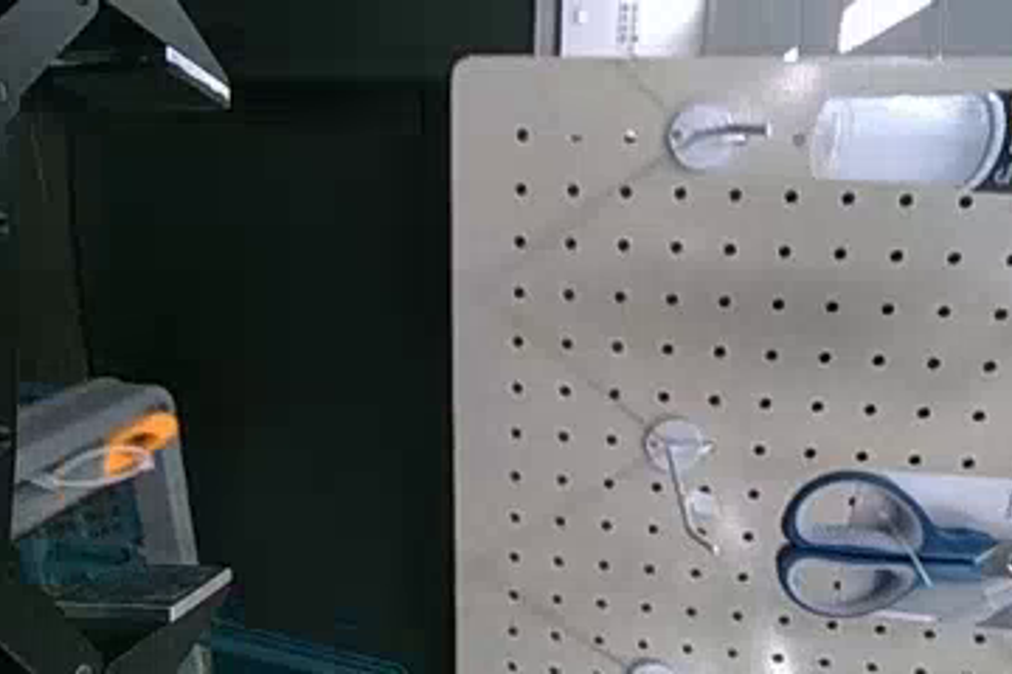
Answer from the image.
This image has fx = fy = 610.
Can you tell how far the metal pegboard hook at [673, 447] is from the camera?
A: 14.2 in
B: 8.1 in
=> A: 14.2 in
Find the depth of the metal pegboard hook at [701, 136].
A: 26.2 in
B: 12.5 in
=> B: 12.5 in
